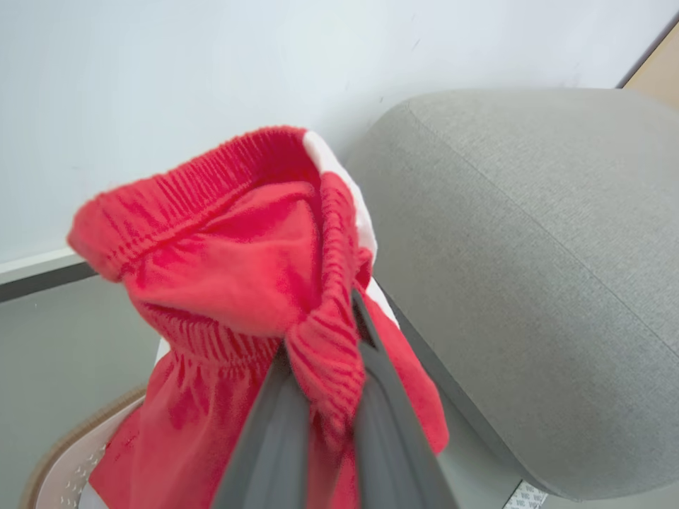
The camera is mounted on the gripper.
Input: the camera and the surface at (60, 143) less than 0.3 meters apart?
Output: No
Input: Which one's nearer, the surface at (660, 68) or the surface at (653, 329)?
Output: Pretty sure it's the surface at (653, 329).
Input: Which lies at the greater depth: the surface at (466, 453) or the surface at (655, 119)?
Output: The surface at (655, 119) is the farther one.
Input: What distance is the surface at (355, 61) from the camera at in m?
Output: That's 0.542 meters.
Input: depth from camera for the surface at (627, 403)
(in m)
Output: I'd say 0.335 meters.
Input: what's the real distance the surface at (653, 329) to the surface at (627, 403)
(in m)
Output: Approximately 0.077 meters.
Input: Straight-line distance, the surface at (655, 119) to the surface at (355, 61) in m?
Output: Approximately 0.556 meters.
